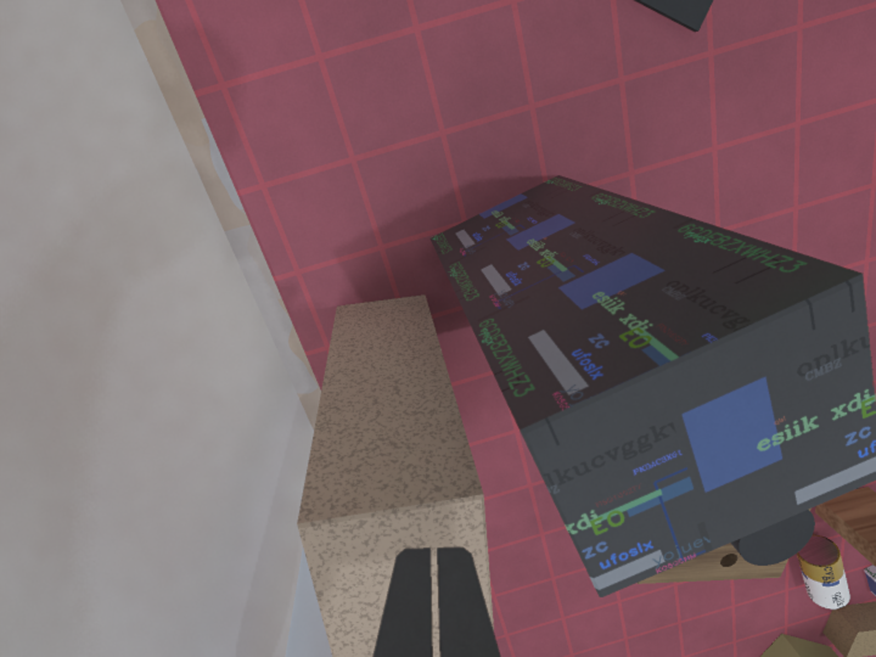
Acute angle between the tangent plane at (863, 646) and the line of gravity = 90°
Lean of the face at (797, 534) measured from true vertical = 90°
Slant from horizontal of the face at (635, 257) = 90°
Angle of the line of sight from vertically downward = 24°
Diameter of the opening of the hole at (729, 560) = 1.2 centimetres
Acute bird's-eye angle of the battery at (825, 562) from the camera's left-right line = 63°
